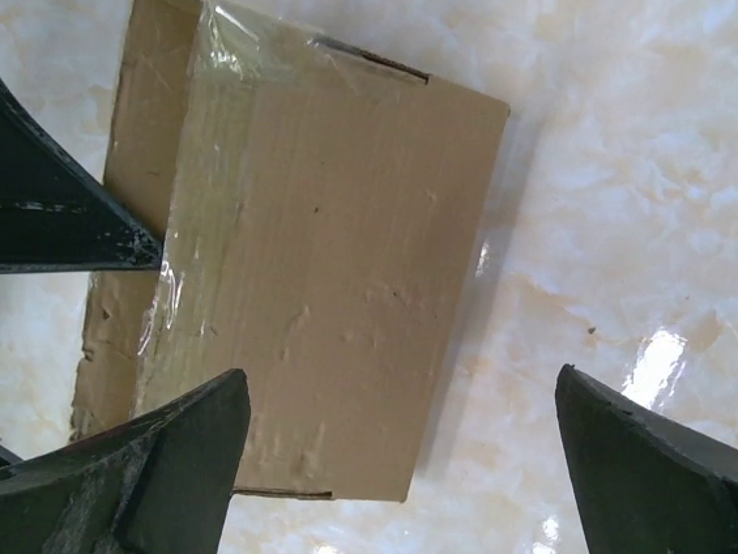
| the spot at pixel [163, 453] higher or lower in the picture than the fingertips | lower |
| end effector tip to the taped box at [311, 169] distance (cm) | 10.2 |
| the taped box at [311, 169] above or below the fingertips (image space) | above |
